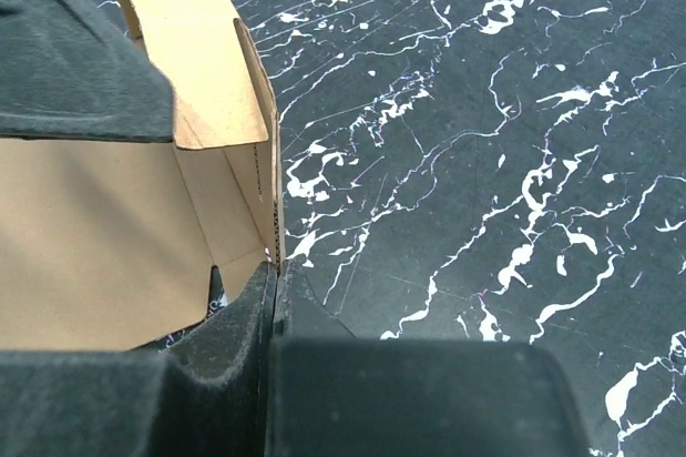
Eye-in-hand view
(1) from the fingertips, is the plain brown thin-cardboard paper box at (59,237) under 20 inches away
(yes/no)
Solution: Yes.
